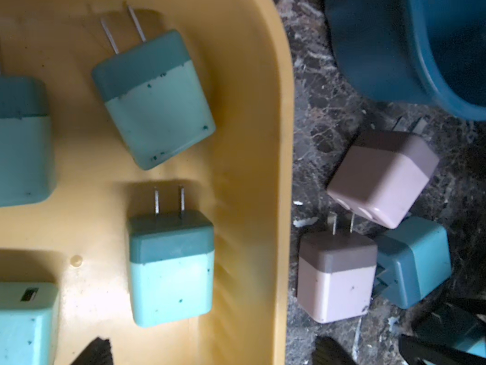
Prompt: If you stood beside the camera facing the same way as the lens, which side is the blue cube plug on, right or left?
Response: right

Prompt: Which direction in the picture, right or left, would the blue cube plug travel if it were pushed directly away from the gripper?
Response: right

